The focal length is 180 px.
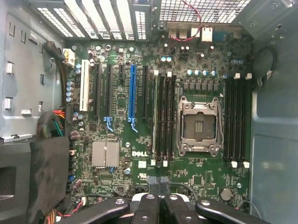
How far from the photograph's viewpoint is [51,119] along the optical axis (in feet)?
0.866

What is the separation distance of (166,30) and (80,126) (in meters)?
0.224

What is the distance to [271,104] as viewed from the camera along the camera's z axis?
27.6 cm

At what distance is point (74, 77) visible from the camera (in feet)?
1.059

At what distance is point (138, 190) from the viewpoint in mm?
314

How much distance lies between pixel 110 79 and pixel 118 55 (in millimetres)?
46

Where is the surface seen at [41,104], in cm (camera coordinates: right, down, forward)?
(-15.6, -1.4, 26.4)

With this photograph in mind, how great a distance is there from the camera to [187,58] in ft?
1.061

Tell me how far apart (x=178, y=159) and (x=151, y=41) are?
0.213 meters

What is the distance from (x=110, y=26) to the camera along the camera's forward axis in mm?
276

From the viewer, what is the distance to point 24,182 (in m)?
0.198

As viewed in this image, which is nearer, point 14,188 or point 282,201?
point 14,188

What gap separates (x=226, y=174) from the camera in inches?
12.64

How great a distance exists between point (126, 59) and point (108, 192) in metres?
0.236

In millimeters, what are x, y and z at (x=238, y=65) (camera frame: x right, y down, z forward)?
(160, -87, 324)

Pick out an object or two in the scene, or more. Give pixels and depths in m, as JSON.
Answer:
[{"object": "motherboard", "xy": [204, 173], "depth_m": 0.321}]

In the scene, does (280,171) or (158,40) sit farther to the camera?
(158,40)

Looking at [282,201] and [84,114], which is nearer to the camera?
[282,201]
